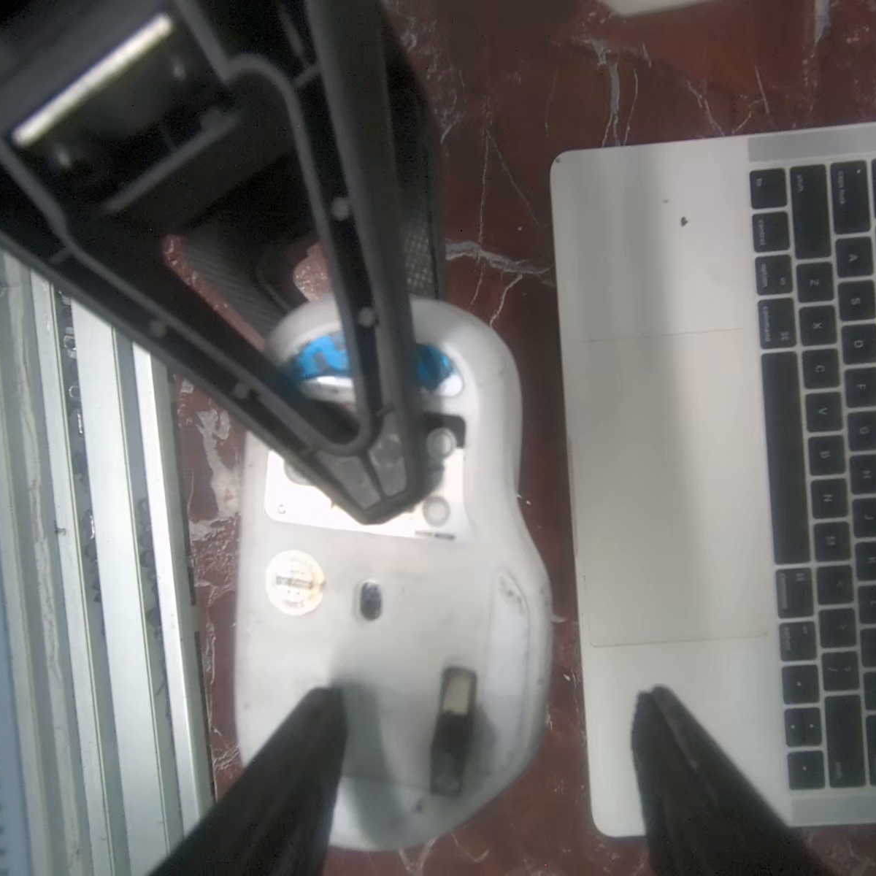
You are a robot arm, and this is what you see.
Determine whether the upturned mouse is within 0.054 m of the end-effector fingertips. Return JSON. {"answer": true}
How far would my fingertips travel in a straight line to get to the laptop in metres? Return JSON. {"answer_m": 0.16}
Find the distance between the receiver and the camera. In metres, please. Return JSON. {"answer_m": 0.09}
